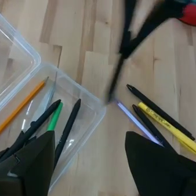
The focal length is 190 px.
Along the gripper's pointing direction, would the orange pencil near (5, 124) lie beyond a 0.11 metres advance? yes
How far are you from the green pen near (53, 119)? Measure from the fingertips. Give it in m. Right now, the green pen near (53, 119) is 0.195 metres from the gripper tips.
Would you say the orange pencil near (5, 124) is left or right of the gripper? With respect to the fingers, the orange pencil near (5, 124) is located on the left.
